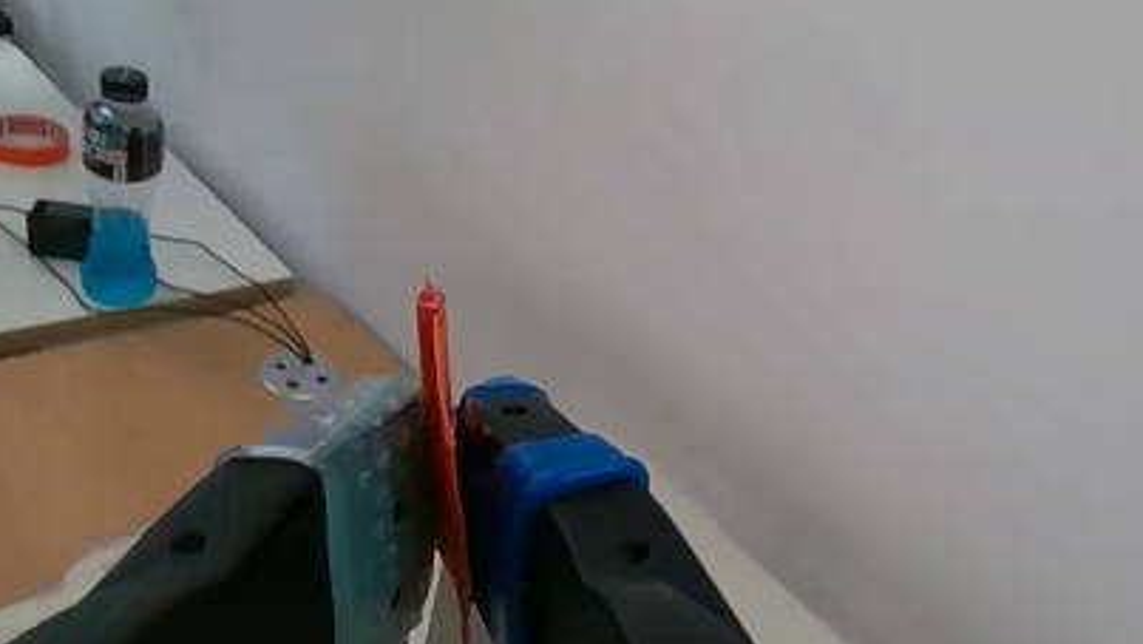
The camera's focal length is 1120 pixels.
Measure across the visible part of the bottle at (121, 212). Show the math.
Actual size ≈ 22.6 cm
Endpoints: (120, 307), (124, 69)
Apparent size = √((124 - 120)² + (307 - 69)²) = 238 px
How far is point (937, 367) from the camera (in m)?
0.688
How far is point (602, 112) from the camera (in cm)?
83.4
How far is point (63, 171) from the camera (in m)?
1.228
